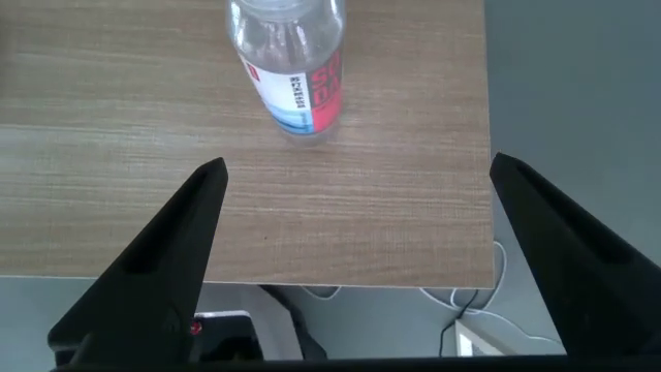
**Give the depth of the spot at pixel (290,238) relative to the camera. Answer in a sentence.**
The spot at pixel (290,238) sits about 31.0 centimetres away.

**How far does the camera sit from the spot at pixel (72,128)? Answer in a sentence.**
I'd estimate 31.2 centimetres.

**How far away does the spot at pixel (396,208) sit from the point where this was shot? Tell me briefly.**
31.9 centimetres from the camera.

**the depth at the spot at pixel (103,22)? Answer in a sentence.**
That's 33.3 centimetres.

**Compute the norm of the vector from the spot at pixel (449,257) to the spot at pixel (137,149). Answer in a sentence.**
They're about 30.7 centimetres apart.

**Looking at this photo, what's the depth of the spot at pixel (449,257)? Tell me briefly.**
31.6 centimetres from the camera.

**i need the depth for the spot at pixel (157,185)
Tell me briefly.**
30.7 centimetres, roughly.

